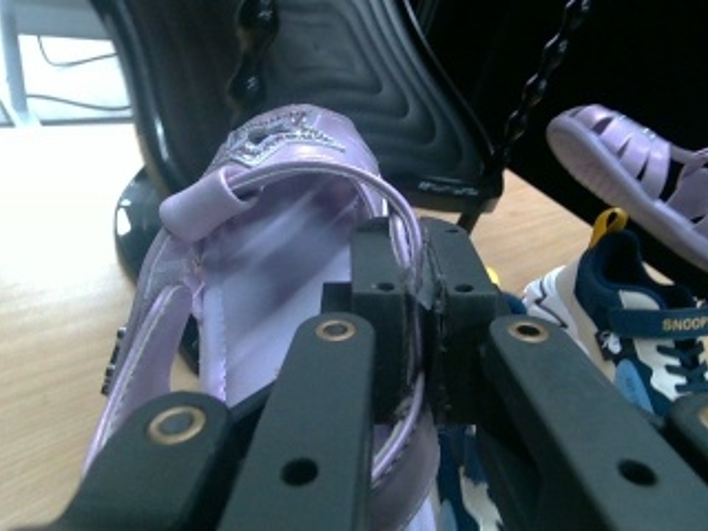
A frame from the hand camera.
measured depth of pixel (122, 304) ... 0.320 m
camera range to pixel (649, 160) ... 0.305 m
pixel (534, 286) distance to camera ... 0.435 m
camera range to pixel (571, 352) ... 0.071 m
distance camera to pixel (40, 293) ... 0.310 m
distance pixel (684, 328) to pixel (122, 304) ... 0.380 m
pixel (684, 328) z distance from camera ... 0.319 m
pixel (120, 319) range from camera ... 0.310 m
